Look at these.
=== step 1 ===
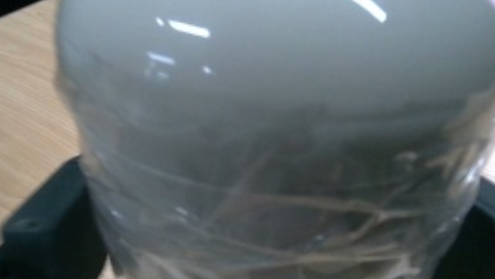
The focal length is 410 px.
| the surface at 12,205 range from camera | 0.229m |
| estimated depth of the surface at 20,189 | 0.238m |
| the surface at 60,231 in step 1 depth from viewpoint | 0.068m |
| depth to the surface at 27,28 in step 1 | 0.414m |
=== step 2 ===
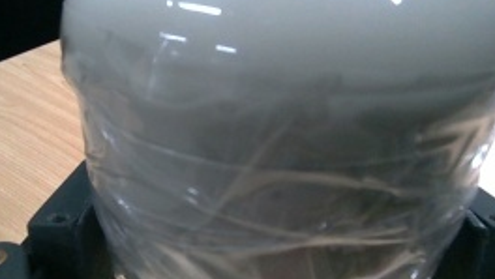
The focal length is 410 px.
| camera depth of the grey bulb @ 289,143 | 0.052m |
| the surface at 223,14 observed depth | 0.050m |
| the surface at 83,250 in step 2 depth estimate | 0.069m |
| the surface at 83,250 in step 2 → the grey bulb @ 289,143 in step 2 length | 0.043m |
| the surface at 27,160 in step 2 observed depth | 0.319m |
